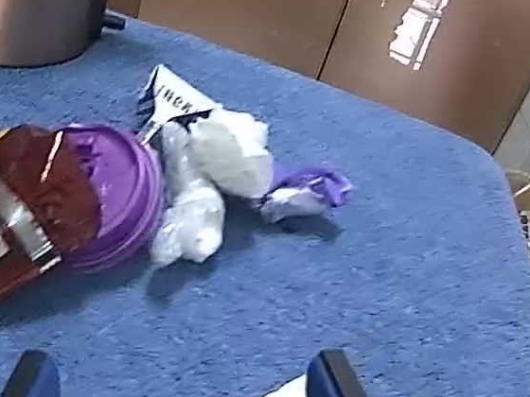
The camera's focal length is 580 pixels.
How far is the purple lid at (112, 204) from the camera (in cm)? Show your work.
Real span ≈ 7.3 cm
Opposite edges: (112, 266), (113, 128)
Span in the image = √((113 - 112)² + (266 - 128)²) = 138 px
Depth = focal length × real span / span in the image = 580 × 7.3 / 138 = 30.7 cm
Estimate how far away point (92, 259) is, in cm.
28.1
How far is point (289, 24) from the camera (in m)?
1.226
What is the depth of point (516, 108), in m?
1.144
